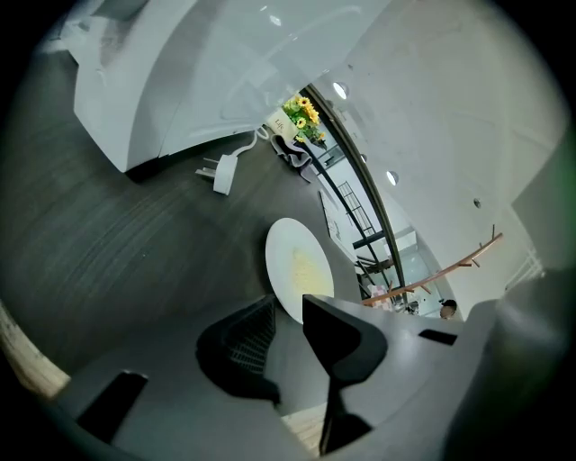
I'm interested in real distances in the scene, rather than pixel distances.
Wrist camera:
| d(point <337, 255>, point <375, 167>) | 6.74 m |
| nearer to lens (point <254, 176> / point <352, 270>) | point <254, 176> |
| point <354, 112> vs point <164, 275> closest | point <164, 275> |
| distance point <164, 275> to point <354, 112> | 6.39 m |
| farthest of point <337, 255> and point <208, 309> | point <337, 255> |
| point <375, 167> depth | 5.14 m |
